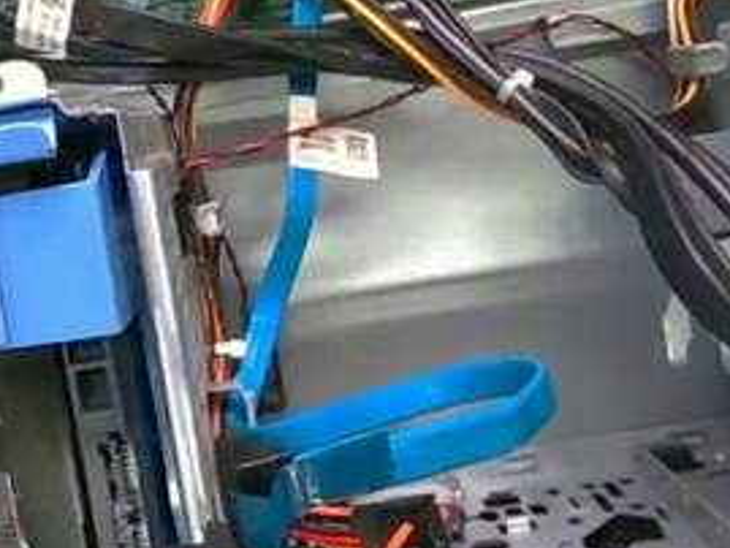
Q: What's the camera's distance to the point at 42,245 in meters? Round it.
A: 0.18 m
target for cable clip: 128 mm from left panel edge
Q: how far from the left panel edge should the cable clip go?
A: it should go 128 mm from the left panel edge.
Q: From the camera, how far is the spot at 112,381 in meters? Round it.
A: 0.19 m
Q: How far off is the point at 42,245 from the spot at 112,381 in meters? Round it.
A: 0.03 m
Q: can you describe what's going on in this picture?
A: it looks like the inside of a computer case, with bare grey metal panels and a perforated section at the bottom right. bundles of black, orange and yellow wires run across the top, and a flat blue cable comes down the middle. a blue plastic part sits on the left next to a metal edge.
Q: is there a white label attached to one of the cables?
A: yes, there is
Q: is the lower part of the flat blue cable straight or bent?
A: it's bent back on itself in a long loop.
